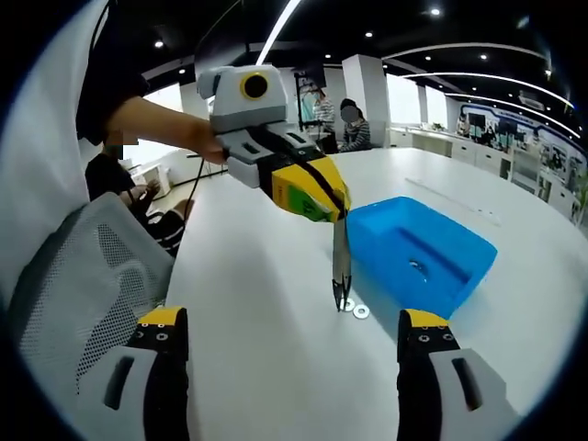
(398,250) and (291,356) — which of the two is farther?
(398,250)

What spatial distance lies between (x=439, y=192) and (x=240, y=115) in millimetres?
468

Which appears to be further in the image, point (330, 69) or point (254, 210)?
point (330, 69)

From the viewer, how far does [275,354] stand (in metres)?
0.138

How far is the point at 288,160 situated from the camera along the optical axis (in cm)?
13.4

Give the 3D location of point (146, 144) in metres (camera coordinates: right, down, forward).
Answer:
(-3.417, -1.842, 3.229)

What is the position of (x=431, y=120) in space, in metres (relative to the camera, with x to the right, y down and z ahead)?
(4.254, -3.231, 4.287)

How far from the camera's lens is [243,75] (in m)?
0.129

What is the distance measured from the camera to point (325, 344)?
5.58 inches

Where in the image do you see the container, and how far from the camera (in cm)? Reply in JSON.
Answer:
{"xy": [459, 249], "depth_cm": 17.2}

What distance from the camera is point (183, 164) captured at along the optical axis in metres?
3.786

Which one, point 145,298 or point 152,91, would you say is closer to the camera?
point 145,298

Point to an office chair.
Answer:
[102,266]

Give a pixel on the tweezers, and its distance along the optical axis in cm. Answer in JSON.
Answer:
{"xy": [340, 262], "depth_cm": 13.1}

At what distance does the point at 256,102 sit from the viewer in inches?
6.01

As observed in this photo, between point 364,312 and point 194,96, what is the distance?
4.906m

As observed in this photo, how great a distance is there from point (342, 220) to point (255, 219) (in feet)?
0.876

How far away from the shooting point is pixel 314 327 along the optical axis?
0.522 ft

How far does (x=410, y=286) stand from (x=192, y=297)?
9.28 inches

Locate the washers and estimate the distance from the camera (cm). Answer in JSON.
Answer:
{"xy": [360, 311], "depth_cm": 16.5}

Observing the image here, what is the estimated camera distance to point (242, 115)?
154 mm
